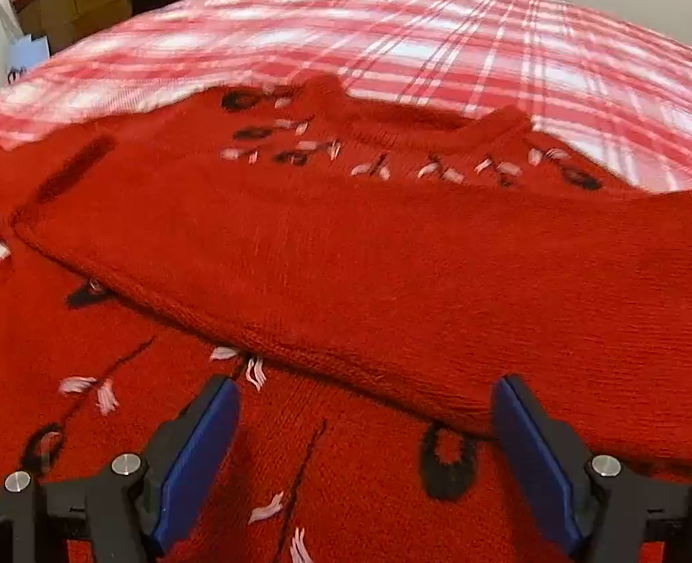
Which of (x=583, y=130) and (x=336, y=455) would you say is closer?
(x=336, y=455)

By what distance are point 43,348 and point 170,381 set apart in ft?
0.232

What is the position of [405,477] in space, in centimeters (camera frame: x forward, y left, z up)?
(11.6, -1.8, -6.0)

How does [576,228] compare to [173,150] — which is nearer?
[576,228]

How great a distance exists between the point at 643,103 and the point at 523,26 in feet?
0.954

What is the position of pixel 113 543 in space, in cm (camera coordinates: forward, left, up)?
(5.1, 4.0, -4.4)

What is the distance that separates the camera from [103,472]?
67 millimetres

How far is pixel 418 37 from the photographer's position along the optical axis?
0.430 metres

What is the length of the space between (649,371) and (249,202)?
19.3 centimetres

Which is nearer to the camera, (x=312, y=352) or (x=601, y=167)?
(x=312, y=352)

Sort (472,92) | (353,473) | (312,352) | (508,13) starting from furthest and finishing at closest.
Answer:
(508,13)
(472,92)
(312,352)
(353,473)

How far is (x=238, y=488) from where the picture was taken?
0.374 ft

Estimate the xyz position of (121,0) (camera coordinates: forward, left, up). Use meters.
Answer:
(1.396, 1.080, 1.312)

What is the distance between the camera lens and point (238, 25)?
1.670ft

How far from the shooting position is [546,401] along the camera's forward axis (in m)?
0.120

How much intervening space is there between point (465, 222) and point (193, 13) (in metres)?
0.712

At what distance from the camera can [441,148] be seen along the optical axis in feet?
0.798

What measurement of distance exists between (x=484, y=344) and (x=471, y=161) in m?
0.138

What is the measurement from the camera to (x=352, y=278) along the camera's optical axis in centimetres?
16.2

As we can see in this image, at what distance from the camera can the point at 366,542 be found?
103 millimetres

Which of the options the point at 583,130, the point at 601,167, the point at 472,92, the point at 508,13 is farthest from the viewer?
the point at 508,13

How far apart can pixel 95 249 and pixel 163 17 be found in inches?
27.27

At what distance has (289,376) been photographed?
0.466 ft
